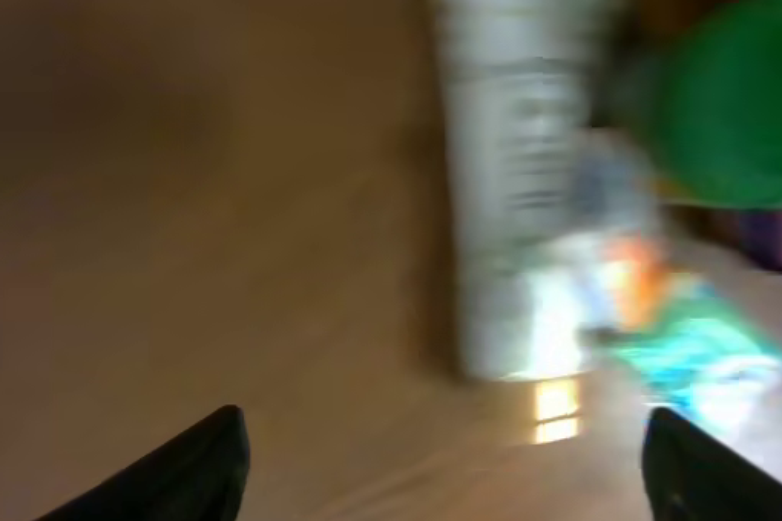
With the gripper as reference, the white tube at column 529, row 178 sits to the right.
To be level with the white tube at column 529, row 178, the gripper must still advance 10.9 cm.
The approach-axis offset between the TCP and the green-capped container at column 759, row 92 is 8.8 cm.
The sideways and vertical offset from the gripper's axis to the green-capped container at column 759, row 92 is 9.8 cm right and 5.3 cm up.
